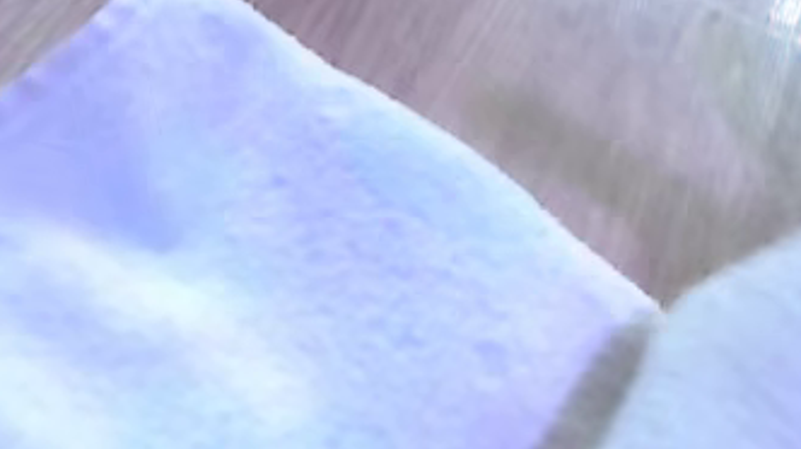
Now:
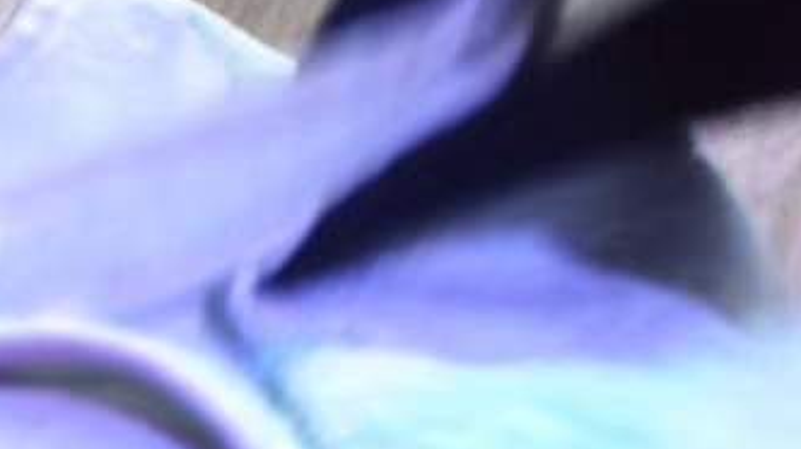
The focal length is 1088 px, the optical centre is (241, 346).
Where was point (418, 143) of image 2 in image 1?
moved
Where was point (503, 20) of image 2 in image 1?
moved
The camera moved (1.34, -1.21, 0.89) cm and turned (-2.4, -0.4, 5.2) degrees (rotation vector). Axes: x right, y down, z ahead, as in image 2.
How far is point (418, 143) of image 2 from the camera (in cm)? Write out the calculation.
Match in image 1: it moved, so can't triangulate
Estimated depth: about 12.6 cm
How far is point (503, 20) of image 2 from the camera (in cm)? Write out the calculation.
Match in image 1: it moved, so can't triangulate
Estimated depth: about 12.2 cm
